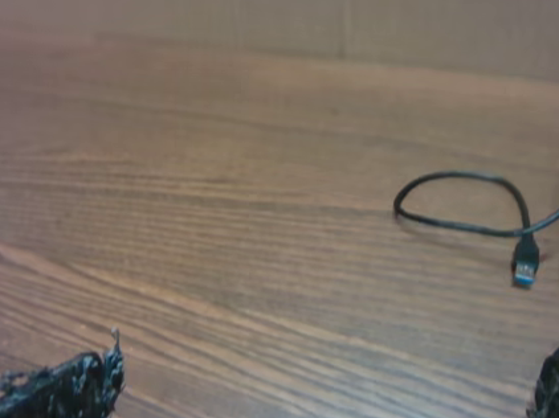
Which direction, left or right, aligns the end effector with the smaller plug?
right
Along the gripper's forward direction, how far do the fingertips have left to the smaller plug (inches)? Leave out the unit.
8
